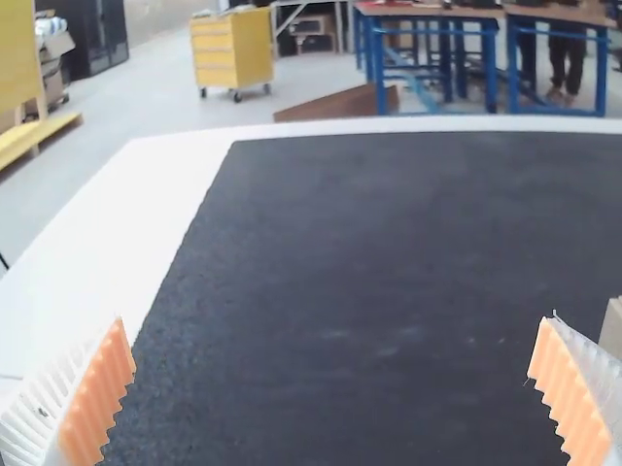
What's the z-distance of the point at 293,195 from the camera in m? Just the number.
0.71
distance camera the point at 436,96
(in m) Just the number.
4.12
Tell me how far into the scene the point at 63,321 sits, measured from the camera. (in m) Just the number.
0.49
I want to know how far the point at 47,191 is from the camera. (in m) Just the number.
3.05
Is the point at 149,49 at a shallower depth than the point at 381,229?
nope
